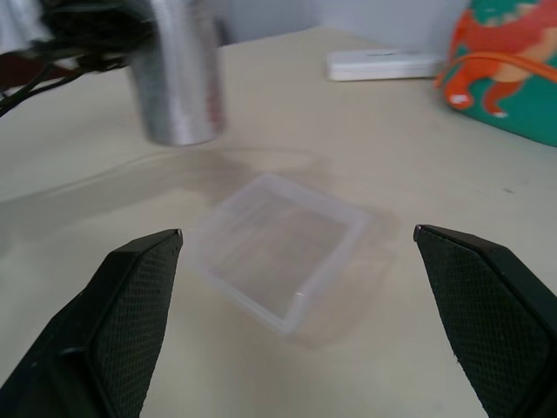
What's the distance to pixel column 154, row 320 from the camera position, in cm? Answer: 7.9cm.
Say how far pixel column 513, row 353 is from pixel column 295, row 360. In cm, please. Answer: 16.0cm.
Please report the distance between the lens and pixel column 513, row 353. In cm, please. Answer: 6.3cm.
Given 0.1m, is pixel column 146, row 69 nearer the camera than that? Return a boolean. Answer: False
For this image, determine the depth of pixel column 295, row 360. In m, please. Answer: 0.206m.
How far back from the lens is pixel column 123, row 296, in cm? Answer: 6.5cm.
